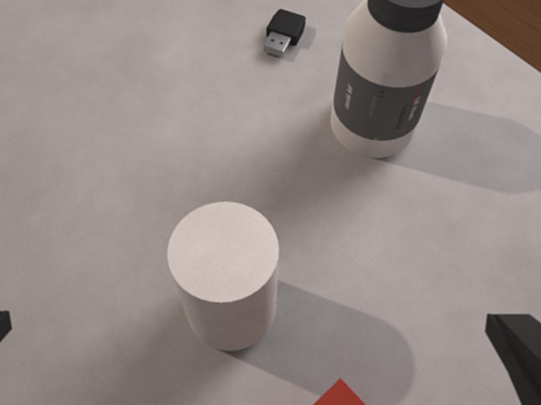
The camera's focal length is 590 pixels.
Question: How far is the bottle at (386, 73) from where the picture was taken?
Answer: ~0.243m

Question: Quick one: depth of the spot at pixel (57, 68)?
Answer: ~0.323m

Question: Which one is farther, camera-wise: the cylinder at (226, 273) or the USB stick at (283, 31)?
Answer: The USB stick

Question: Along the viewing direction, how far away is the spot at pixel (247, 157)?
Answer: ~0.296m

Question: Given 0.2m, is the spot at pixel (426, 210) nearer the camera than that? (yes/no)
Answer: No

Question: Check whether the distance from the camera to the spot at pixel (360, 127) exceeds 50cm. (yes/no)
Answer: No

